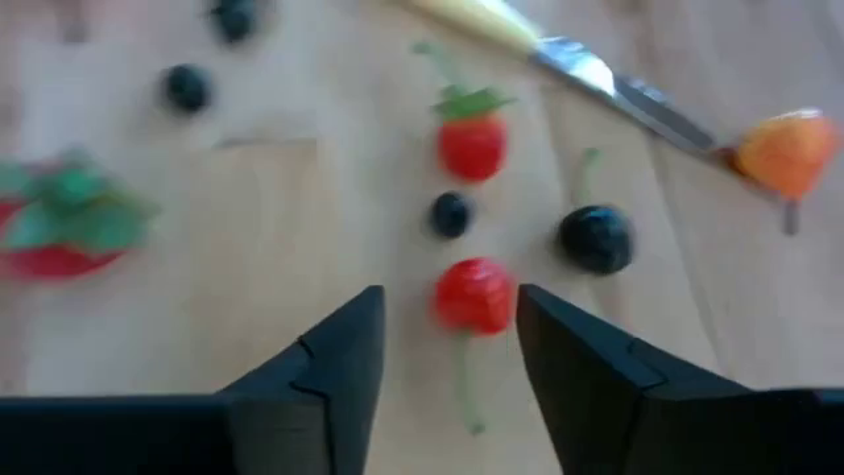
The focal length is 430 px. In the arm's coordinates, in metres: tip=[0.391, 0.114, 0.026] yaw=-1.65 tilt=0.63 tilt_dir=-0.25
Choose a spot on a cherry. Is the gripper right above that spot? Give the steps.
Cherry: at (474, 293)
Where the gripper would land: (438, 317)
Offset right in the image ≈ 0.008 m
Offset up in the image ≈ 0.007 m
Image right, in the arm's axes = (cos(yaw), sin(yaw)) = (cos(-1.65), sin(-1.65)) = (-0.079, -0.997)
Image up, in the arm's axes = (-sin(yaw), cos(yaw)) = (0.997, -0.079)
Move = offset right × image right + offset up × image up = 0.008 × (-0.079, -0.997) + 0.007 × (0.997, -0.079) = (0.006, -0.009) m
New position = tip + move = (0.391, 0.114) + (0.006, -0.009) = (0.397, 0.105) m
Distance to move = √(0.006² + (-0.009)²) = 0.011 m
Lined up (within 0.02 m)? 0.011 < 0.02, so yes
